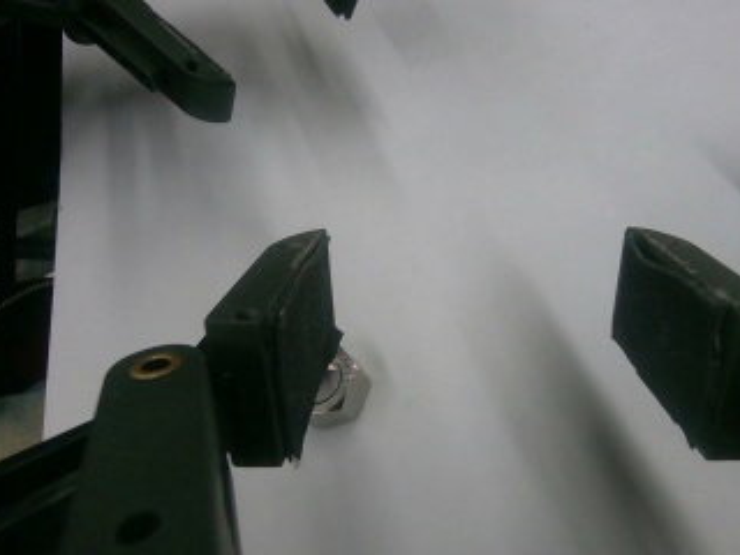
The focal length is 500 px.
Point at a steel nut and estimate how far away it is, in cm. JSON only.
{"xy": [345, 387], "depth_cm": 13.6}
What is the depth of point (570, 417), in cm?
13.2
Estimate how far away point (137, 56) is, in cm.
14.7
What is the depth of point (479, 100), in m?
0.203
